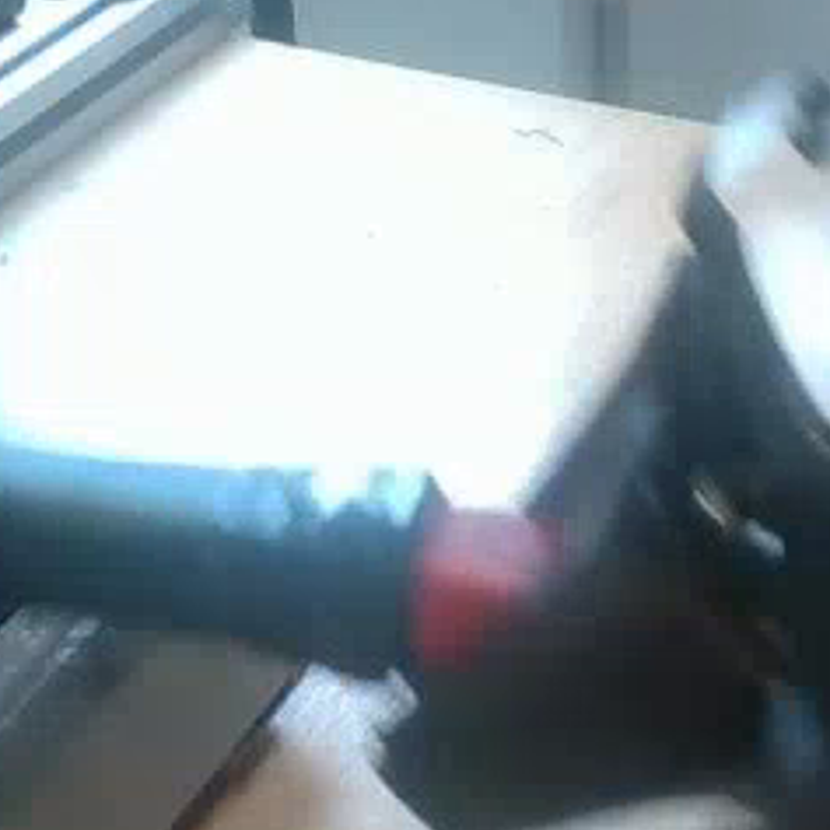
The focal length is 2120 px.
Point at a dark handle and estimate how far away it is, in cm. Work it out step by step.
Location: (292, 565)
Opposite edges: (167, 627), (179, 467)
Size in the image = sqrt((179 - 167)**2 + (627 - 467)**2) = 160 px
Real size ~ 2.3 cm
Depth = focal length * real size / size in the image = 2120 * 2.3 / 160 = 30.5 cm
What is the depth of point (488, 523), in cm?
27.9
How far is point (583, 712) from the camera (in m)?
0.268
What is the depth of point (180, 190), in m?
0.678
